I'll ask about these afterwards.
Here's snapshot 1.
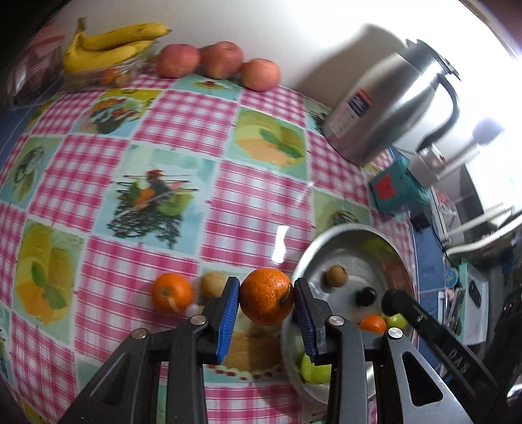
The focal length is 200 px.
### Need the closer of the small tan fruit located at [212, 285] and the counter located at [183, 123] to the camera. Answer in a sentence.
The small tan fruit is closest.

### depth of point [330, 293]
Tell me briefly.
Somewhere near 22.3 cm.

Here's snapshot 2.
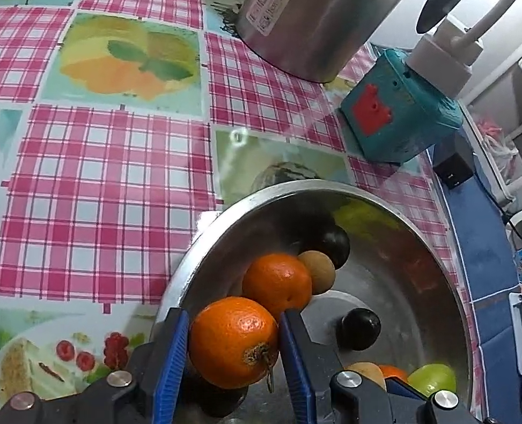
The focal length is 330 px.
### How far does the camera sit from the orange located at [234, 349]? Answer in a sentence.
The orange located at [234, 349] sits about 11.0 cm away.

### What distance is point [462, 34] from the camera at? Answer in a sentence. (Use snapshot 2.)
That's 18.4 cm.

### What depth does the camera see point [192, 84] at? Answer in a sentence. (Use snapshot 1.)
It's about 26.2 cm away.

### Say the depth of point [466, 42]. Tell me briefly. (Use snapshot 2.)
18.4 cm.

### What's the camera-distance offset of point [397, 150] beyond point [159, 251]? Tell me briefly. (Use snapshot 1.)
Approximately 28.9 cm.

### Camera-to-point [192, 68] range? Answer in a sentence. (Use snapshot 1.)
The depth is 24.8 cm.

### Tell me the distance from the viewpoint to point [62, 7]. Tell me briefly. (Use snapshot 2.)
About 21.4 cm.

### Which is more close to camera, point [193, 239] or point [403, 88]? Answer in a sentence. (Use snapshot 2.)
Point [193, 239] is the nearer one.

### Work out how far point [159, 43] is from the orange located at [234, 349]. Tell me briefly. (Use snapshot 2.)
Around 24.0 cm, point to point.

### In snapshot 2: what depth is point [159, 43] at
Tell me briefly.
23.8 cm from the camera.

